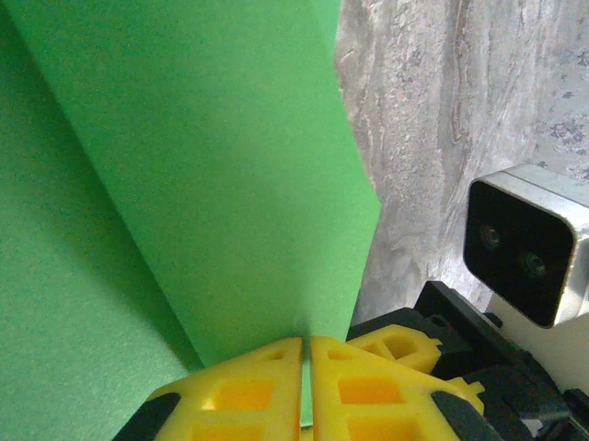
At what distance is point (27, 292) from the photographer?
2.07 inches

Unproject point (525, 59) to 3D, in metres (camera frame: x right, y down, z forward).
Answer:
(0.179, -0.128, 0.282)

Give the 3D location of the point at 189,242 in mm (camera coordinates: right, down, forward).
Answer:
(-21, 4, 69)

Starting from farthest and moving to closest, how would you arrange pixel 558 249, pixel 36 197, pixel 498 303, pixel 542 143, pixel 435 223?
pixel 542 143 > pixel 435 223 > pixel 498 303 > pixel 558 249 > pixel 36 197

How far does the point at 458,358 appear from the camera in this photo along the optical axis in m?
0.135

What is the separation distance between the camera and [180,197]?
65 millimetres

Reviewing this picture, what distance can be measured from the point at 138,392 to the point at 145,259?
29 millimetres

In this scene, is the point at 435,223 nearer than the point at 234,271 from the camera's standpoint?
No

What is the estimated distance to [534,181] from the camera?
0.381 feet

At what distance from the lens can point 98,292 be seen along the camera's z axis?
0.062m

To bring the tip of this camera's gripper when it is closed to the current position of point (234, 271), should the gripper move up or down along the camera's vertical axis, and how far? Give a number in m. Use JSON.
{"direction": "up", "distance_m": 0.024}

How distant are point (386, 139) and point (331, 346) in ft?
0.266

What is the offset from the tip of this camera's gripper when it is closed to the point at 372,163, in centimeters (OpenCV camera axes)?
(2.5, -5.6, 3.7)

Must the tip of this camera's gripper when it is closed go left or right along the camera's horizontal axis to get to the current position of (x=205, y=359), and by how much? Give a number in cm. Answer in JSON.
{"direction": "left", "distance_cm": 2.3}

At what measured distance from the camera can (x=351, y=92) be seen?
0.105 meters

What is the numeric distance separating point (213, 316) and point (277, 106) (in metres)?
0.047

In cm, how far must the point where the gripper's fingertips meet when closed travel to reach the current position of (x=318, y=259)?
2.5

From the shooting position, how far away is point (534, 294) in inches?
4.55

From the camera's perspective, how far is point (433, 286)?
0.162 meters

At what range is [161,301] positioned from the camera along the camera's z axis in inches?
2.84

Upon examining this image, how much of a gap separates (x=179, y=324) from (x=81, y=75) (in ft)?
0.165

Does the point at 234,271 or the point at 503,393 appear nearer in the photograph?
the point at 234,271

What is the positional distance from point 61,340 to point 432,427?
0.060 meters

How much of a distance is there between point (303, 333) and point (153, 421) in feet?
0.152

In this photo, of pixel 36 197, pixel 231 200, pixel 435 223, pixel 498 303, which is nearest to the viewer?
pixel 36 197

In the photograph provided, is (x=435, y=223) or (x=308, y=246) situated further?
(x=435, y=223)

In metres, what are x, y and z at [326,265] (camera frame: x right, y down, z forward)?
(0.007, 0.012, 0.095)
